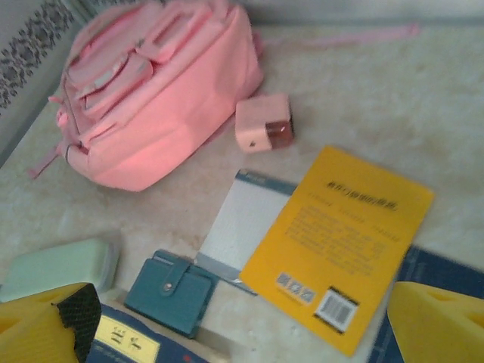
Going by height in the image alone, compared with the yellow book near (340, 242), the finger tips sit lower.
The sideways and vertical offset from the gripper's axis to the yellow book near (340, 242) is 4.5 in to the right and 5.4 in down.
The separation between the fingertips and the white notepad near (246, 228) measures 11.7 in.
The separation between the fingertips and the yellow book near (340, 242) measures 10.9 in.
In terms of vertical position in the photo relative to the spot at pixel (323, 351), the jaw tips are further up.
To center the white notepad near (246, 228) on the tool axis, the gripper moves 0.2 in to the right and 5.8 in down.
